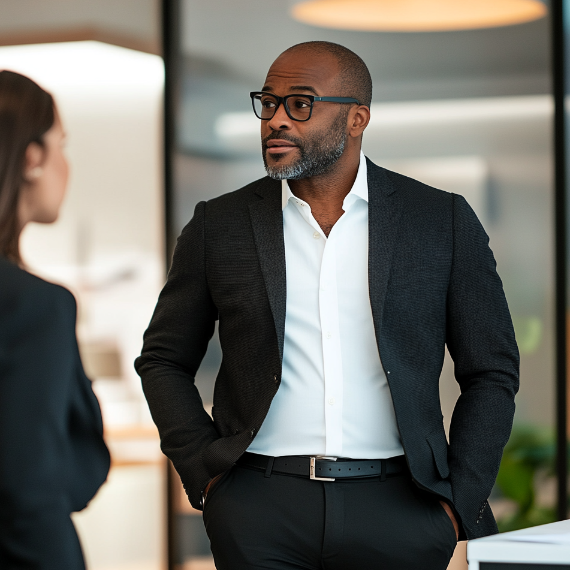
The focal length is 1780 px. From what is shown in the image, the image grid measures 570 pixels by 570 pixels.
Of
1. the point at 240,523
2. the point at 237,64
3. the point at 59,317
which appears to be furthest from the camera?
the point at 237,64

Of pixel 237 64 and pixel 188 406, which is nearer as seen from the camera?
pixel 188 406

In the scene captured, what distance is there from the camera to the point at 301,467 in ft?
13.7

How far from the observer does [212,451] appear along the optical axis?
4310 mm

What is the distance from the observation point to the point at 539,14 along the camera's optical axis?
713 centimetres

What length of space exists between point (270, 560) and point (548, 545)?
3.56ft

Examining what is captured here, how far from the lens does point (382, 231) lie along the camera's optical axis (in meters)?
4.43

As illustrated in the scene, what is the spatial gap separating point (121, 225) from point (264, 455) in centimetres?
364

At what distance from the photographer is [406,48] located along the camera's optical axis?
7.26 m

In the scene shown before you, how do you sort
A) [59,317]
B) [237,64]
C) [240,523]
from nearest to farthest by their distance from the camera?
[59,317] → [240,523] → [237,64]

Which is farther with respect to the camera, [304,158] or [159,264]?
[159,264]

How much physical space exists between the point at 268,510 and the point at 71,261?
389 centimetres

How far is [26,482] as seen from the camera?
2616 mm

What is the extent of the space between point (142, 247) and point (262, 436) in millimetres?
3504

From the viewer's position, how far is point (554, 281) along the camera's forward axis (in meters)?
7.09

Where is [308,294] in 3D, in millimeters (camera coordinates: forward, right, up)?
(4340, 59, -23)

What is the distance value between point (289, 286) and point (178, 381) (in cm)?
45

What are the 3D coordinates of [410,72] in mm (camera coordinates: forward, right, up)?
(7276, 515, 868)

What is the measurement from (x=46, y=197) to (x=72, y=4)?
5056mm

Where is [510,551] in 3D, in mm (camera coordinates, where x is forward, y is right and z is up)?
(3156, 400, -474)

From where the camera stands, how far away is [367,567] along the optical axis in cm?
407

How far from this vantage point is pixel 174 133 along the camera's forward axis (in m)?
7.67

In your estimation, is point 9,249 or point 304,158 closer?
point 9,249
